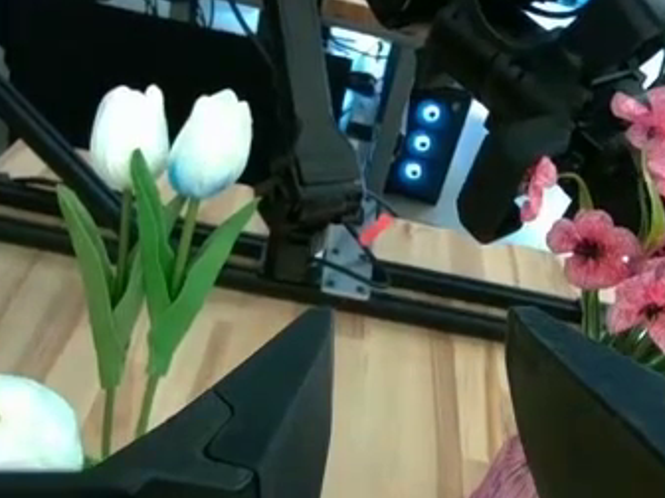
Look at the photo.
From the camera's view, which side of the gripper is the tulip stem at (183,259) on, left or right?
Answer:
left
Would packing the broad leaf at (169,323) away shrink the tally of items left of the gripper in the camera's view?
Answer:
yes
